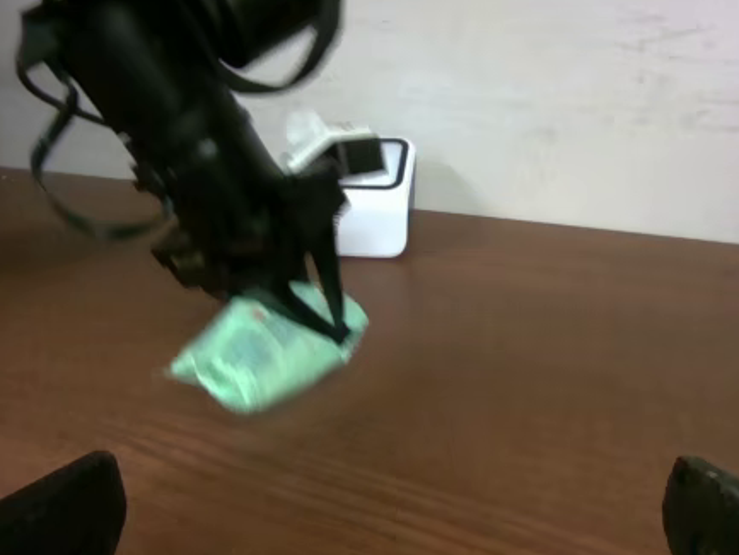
Query: What is the distance between the camera and point (485, 393)?
(1) 14.5 inches
(2) 28.9 inches
Result: (1)
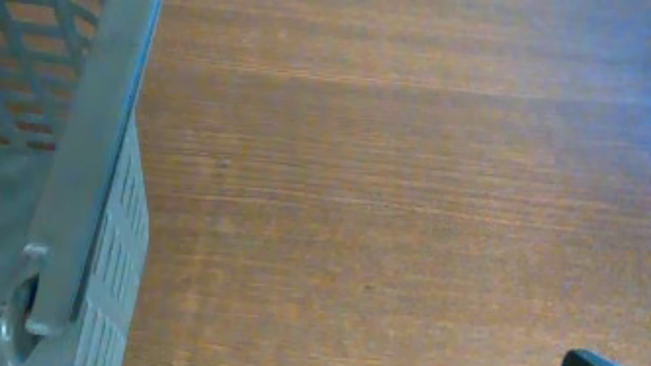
Query: What is the distance between the camera and point (155, 353)?
(1) 9.7 inches
(2) 16.2 inches
Result: (2)
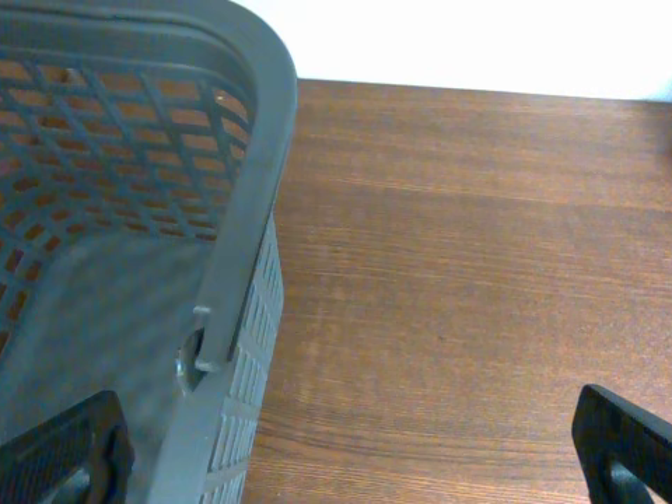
Query: What is the distance between the camera and point (256, 377)?
(1) 13.7 inches
(2) 7.8 inches
(3) 4.5 inches
(4) 23.8 inches
Result: (1)
